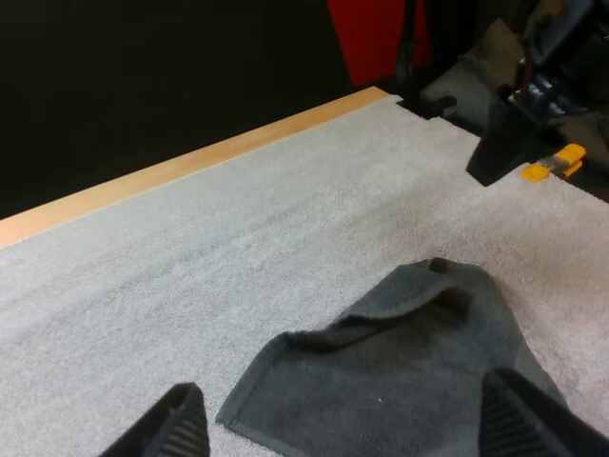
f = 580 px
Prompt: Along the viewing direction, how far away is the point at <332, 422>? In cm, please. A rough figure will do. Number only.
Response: 42

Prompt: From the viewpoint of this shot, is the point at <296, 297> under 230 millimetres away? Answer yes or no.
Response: no

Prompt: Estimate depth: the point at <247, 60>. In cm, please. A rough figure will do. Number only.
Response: 85

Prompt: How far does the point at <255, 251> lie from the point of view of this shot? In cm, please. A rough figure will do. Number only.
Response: 55

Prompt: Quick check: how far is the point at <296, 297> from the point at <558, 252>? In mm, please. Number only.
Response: 268

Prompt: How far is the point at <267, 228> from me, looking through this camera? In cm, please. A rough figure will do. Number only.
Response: 58

